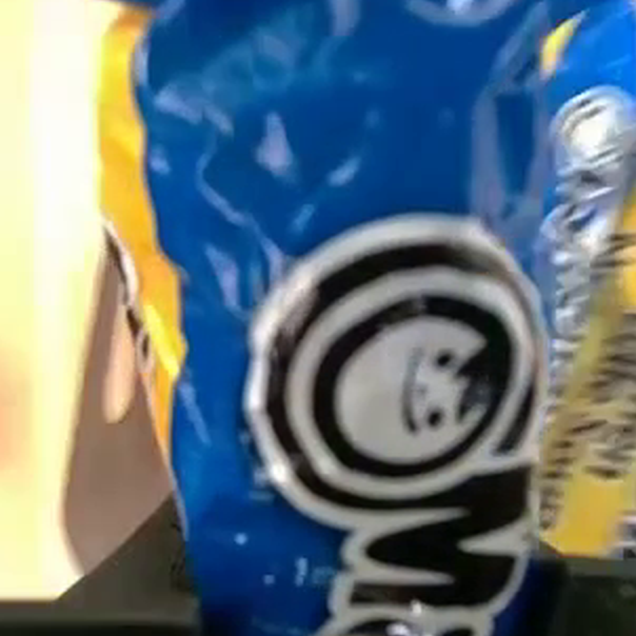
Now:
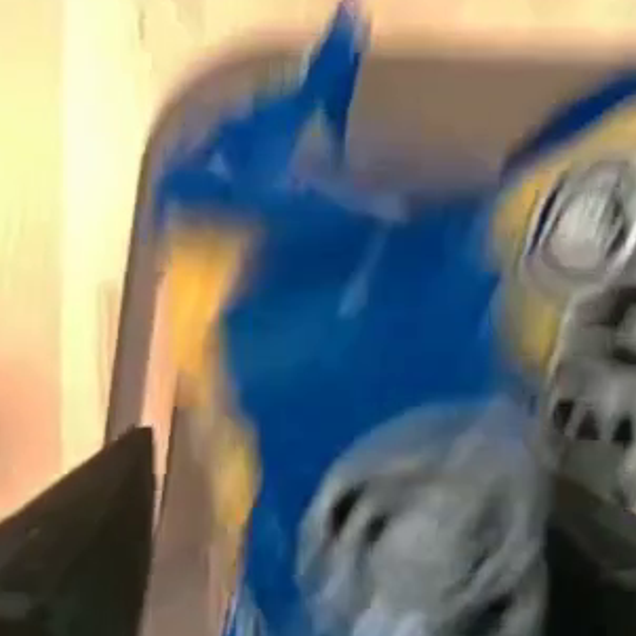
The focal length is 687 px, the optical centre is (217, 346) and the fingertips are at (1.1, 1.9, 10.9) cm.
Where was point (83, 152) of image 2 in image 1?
[52, 157]
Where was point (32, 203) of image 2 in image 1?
[8, 206]
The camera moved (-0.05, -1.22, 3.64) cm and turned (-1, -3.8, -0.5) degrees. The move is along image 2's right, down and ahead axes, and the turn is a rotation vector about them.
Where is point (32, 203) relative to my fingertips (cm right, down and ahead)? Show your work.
In image 1: (8, 206)
Lens distortion: small
Corrected for the turn = (8, 206) rotated by (1, 3.8, 0.5) degrees = (57, 194)
Shift in x = 57 − 32 = 25 px
Pixels from centre = 57 − 217 = -160 px
Depth = (focal length × move right − pixels from centre × move ahead) ÷ shift = (687 × (-0.05) − (-160) × 3.64) ÷ 25 = (-34.35 − (-582.4)) ÷ 25 = 548.05 ÷ 25 = 21.9 cm
Right of the camera = (x − centre x) × depth ÷ focal length = (32 − 217) × 21.9 ÷ 687 = -5.9 cm
Down from the camera = (y − centre y) × depth ÷ focal length = (203 − 346) × 21.9 ÷ 687 = -4.6 cm
Offset = (right, down, depth) − fingertips = (-5.9, -4.6, 21.9) − (1.1, 1.9, 10.9) = (-7.0, -6.5, 11.0) cm
Between the fingers? no
